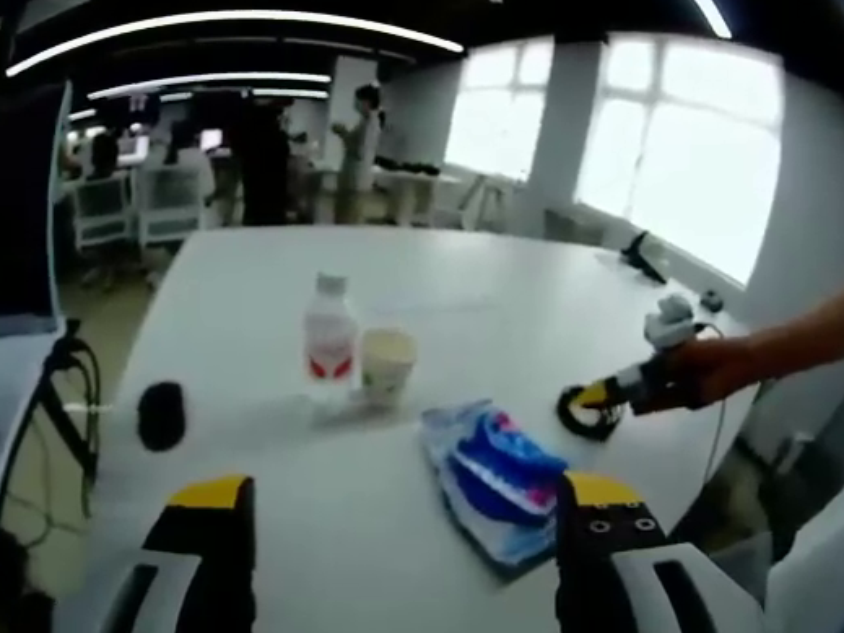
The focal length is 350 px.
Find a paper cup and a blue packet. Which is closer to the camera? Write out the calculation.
Paper cup: pixel (387, 366), depth ≈ 38.7 cm
Blue packet: pixel (501, 477), depth ≈ 32.7 cm
Compare the depths: 32.7 < 38.7
Closer to the camera: blue packet
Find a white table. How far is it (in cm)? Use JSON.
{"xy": [363, 591], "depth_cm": 22.8}
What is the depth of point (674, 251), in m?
1.897
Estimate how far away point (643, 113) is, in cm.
187.7
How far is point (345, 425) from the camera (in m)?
0.393
